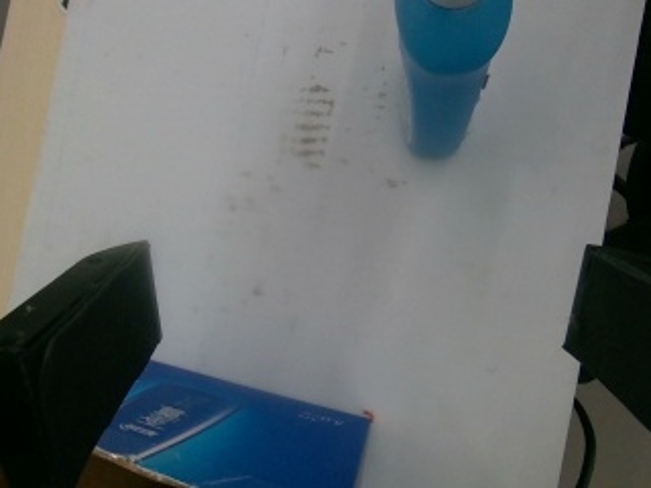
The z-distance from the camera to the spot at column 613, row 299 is 7.9 centimetres.
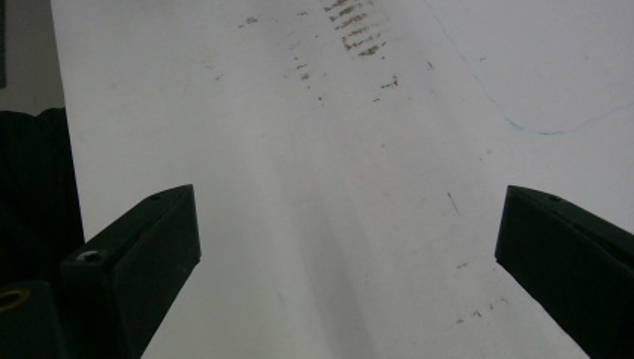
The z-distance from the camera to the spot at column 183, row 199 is 8.5 centimetres.
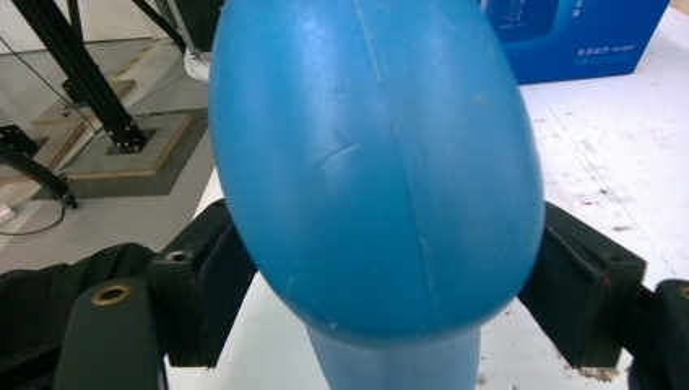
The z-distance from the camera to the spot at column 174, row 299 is 6.8 centimetres.
